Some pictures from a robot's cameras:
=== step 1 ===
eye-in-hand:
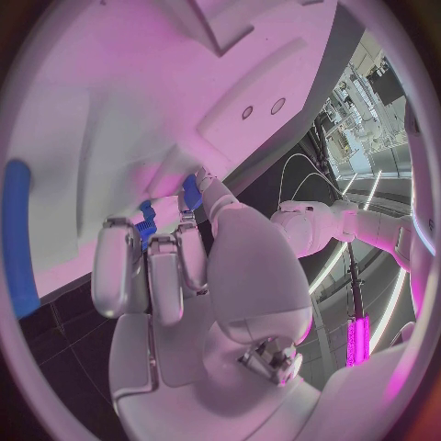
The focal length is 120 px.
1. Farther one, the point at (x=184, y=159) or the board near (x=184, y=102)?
The point at (x=184, y=159).
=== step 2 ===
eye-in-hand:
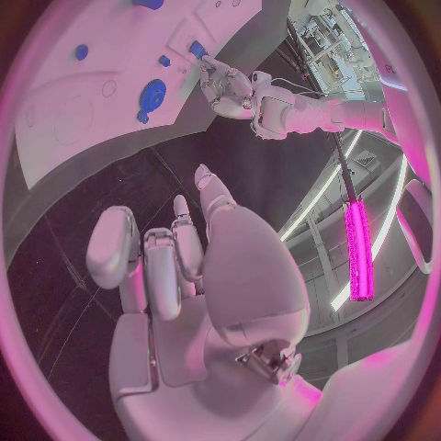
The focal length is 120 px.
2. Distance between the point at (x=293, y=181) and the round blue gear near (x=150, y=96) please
Around 1341 mm.
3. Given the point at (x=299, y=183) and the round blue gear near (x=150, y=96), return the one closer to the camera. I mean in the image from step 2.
The round blue gear near (x=150, y=96).
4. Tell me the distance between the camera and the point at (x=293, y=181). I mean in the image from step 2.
Around 1127 mm.
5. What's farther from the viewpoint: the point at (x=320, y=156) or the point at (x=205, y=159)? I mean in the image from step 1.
The point at (x=320, y=156).
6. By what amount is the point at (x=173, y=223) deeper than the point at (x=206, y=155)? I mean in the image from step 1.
Around 156 mm.
